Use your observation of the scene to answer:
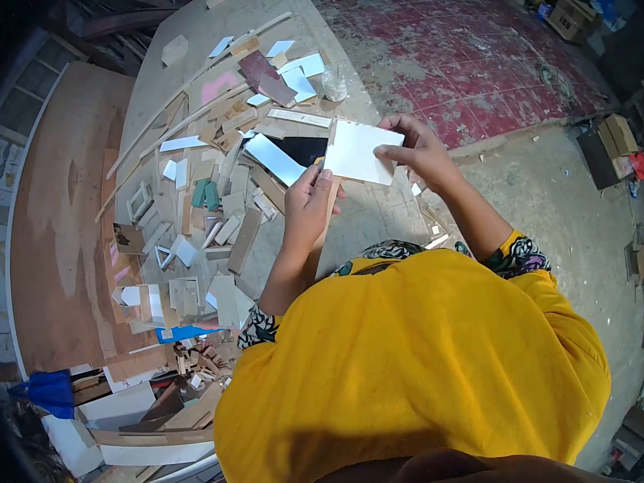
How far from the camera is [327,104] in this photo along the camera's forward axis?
66.9 cm

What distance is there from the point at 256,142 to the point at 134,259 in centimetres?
65.3

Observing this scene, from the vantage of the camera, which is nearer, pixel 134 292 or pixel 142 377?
pixel 134 292

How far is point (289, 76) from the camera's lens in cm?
69.5

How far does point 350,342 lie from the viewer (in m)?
0.219

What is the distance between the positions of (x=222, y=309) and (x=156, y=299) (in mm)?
345

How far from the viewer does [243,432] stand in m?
0.177

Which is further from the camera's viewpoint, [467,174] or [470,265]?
[467,174]

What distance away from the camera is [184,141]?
0.755 metres

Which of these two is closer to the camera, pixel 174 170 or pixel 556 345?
pixel 556 345

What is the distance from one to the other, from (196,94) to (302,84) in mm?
460

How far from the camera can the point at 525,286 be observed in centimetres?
22.4

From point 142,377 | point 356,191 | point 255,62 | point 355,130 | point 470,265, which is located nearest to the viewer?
point 470,265

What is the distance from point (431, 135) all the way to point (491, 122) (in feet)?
4.315

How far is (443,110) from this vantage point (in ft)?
3.800

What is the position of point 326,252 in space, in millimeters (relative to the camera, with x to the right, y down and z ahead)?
(12, 28, 621)

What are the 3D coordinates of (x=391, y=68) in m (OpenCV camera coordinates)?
(0.416, -1.114, 1.259)

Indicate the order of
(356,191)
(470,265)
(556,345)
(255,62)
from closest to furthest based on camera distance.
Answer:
(556,345) < (470,265) < (356,191) < (255,62)

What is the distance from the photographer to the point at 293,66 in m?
0.698

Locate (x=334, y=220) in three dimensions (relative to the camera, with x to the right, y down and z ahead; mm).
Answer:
(33, -54, 639)

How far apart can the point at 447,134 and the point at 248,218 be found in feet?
3.726

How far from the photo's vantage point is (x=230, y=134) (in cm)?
69.5

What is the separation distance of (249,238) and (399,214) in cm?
40.0
